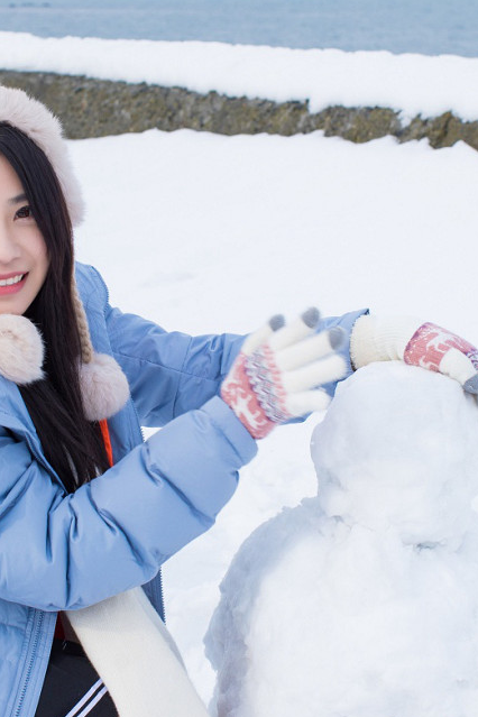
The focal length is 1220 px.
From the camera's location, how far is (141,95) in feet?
28.7

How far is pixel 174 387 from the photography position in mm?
2479

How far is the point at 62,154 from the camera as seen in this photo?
2130 millimetres

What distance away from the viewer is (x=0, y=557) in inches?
68.9

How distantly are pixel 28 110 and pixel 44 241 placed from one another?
22 cm

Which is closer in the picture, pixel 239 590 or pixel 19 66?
pixel 239 590

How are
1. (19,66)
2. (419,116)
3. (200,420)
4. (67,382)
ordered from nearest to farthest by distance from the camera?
1. (200,420)
2. (67,382)
3. (419,116)
4. (19,66)

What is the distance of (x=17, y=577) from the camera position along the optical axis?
1.76m

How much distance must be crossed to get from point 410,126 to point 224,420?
524 cm

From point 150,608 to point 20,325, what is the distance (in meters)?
0.51

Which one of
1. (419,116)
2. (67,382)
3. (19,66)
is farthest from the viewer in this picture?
(19,66)

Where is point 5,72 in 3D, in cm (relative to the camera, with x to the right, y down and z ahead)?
(-195, -239, 997)

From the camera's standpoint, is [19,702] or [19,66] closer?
[19,702]

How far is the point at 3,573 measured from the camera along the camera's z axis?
1.75 metres

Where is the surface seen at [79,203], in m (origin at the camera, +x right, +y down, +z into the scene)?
(-0.29, -0.28, 2.20)

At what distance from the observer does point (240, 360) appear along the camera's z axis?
1.81 meters

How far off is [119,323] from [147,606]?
27.5 inches

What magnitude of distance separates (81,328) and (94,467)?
0.85ft

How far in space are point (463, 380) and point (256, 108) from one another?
239 inches

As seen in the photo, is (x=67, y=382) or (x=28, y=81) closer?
(x=67, y=382)

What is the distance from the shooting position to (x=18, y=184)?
202 centimetres

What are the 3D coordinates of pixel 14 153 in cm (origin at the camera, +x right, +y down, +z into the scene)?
(-37, -34, 200)

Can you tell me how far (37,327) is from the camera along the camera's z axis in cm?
214
